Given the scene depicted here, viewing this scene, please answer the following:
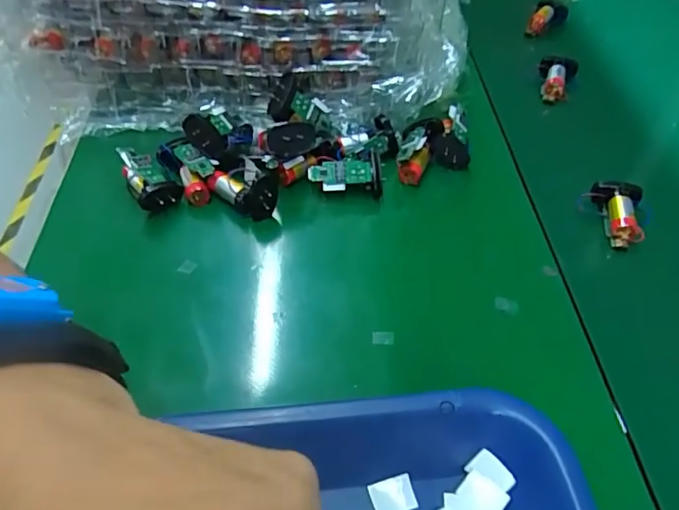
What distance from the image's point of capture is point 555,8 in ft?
1.82

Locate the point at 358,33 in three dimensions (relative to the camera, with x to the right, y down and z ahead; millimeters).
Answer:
(13, -157, 375)

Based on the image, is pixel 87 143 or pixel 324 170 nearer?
pixel 324 170

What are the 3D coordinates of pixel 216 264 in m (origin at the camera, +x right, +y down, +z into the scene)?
(-0.080, 0.006, 0.343)

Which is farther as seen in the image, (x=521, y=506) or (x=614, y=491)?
(x=614, y=491)

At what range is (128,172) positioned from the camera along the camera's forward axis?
36.3cm

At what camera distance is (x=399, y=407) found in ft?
0.81

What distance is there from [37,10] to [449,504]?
15.80 inches

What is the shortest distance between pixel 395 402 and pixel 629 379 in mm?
526

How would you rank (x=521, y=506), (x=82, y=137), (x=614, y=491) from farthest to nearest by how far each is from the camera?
(x=614, y=491) → (x=82, y=137) → (x=521, y=506)

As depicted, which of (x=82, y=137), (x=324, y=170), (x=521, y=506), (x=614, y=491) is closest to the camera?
(x=521, y=506)

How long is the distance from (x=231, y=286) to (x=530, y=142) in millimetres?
447

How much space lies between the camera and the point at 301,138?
352mm

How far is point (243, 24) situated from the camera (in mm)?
366

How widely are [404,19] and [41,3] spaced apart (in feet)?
0.82

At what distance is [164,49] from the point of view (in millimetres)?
420

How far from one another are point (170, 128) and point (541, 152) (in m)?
0.44

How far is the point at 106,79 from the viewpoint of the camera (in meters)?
0.40

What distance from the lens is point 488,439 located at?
24.7 centimetres

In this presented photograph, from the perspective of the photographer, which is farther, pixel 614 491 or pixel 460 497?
pixel 614 491

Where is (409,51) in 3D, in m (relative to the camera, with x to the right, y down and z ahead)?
(0.055, -0.161, 0.418)

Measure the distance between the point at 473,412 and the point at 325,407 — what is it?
0.07 meters

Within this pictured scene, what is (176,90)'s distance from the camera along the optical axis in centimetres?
40.9
